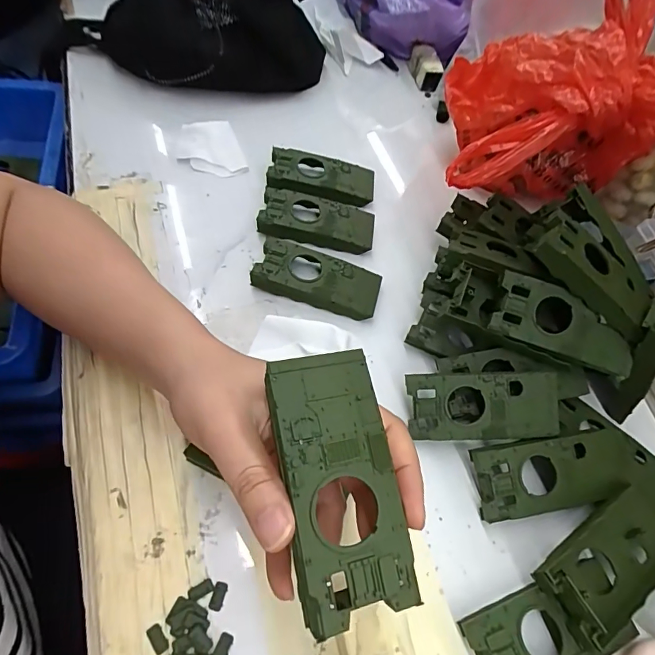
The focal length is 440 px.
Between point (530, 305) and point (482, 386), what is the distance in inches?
2.61

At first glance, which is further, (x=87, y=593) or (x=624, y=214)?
(x=624, y=214)

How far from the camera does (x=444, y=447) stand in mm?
315

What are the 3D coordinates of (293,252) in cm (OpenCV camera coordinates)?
(-2.9, -6.4, 37.2)

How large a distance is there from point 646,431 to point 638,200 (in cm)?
21.2

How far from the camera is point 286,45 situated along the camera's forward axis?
0.45 metres

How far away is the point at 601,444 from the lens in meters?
0.31

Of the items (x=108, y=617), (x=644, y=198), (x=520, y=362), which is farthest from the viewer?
(x=644, y=198)

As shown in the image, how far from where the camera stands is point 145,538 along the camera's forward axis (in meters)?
0.27

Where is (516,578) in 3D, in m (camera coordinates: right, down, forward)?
(0.122, 0.161, 0.282)

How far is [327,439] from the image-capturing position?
18.2cm

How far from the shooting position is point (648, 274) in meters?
0.35

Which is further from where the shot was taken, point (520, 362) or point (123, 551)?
point (520, 362)

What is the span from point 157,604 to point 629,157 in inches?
18.84

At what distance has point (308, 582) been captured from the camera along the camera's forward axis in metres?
0.16

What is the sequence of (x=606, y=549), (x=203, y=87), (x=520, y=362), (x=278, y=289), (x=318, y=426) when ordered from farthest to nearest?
(x=203, y=87) > (x=278, y=289) > (x=520, y=362) > (x=606, y=549) > (x=318, y=426)

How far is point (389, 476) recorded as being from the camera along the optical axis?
0.605ft

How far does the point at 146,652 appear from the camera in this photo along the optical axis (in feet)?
0.78

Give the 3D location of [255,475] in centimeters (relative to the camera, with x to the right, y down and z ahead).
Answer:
(-2.9, 6.0, 17.6)

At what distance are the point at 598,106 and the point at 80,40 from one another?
537 mm

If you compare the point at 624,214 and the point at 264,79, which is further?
the point at 264,79

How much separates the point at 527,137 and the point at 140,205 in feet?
1.10

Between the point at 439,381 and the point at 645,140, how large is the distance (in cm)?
26.1
